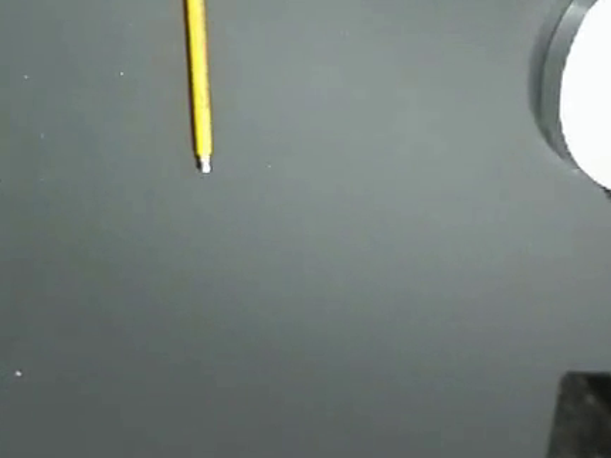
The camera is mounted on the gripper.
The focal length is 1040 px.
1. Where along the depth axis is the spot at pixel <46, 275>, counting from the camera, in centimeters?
55.4 cm.
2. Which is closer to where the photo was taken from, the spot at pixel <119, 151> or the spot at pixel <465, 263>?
The spot at pixel <119, 151>.
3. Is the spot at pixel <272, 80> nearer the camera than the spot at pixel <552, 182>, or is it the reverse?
The spot at pixel <272, 80>.
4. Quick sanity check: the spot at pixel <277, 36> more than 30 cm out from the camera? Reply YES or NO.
YES.
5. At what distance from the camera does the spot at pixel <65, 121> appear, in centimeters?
52.7 cm.
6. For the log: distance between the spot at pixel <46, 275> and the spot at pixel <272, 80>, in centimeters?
16.0 cm.
